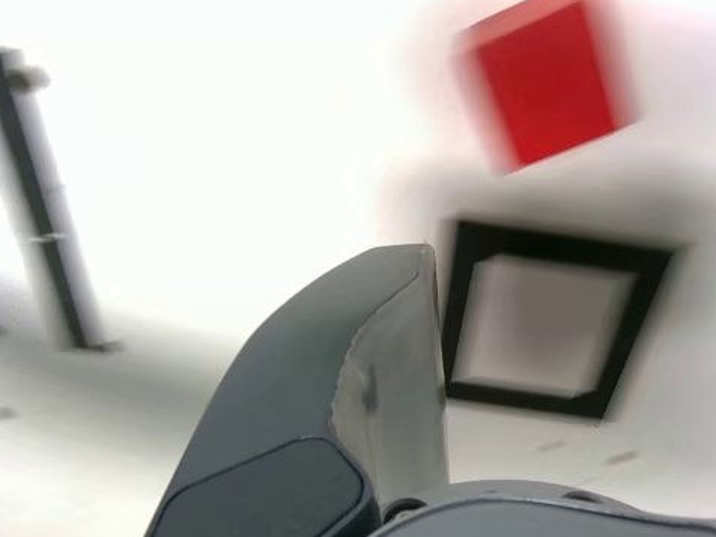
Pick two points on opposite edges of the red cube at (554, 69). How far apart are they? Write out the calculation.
True span: about 3.7 cm
Edge pixels: (483, 96), (610, 49)
Span in pixels = sqrt((610 - 483)^2 + (96 - 49)^2) = 135 px
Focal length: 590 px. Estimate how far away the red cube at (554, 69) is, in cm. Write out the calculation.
Distance = focal length * true span / span in pixels = 590 * 3.7 / 135 = 16.2 cm
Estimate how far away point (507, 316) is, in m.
0.269
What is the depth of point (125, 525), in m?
0.399
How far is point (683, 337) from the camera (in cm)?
26.6
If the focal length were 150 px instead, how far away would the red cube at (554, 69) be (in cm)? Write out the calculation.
Distance = focal length * true span / span in pixels = 150 * 3.7 / 135 = 4.1 cm
